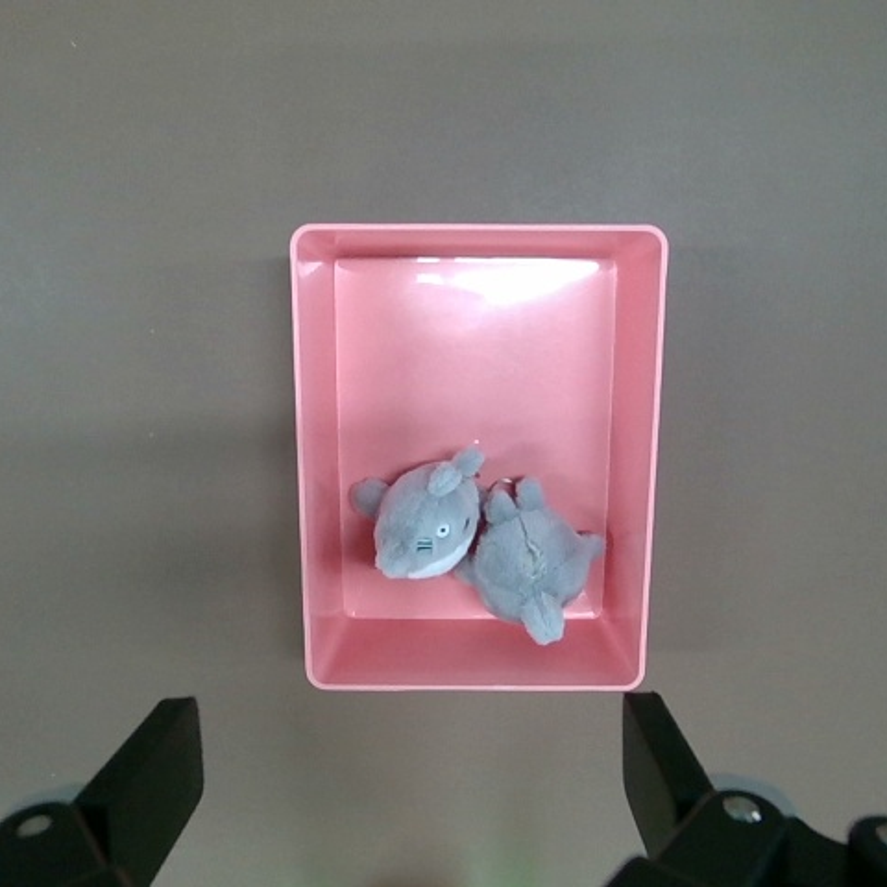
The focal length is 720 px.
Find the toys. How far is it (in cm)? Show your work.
Position in the image: (529, 558)
Opposite edges: (501, 616), (552, 510)
Size in pixels = sqrt((552 - 501)^2 + (616 - 510)^2) = 118 px
Actual size: about 8.9 cm
Depth = focal length * actual size / size in pixels = 720 * 8.9 / 118 = 54.3 cm
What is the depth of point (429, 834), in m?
0.640
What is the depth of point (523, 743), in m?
0.624
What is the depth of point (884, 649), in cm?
60.9
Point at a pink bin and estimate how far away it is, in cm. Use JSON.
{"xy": [326, 462], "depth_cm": 54.6}
